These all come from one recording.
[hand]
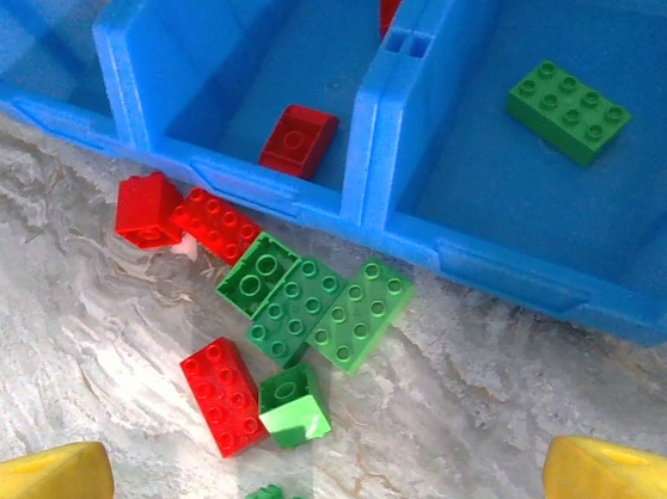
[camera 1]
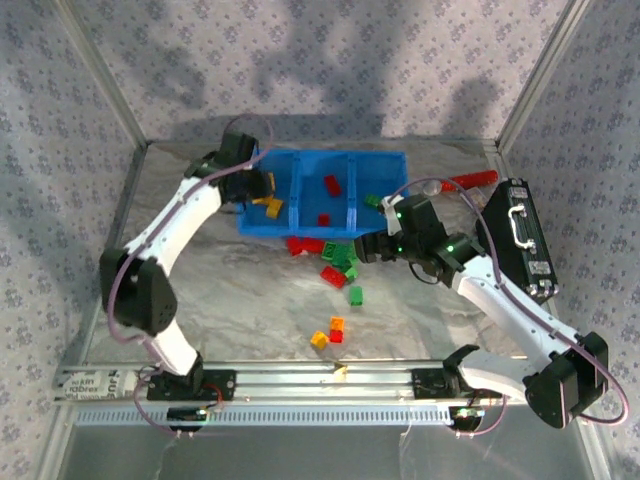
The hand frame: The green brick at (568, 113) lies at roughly 0.273 m from the camera.
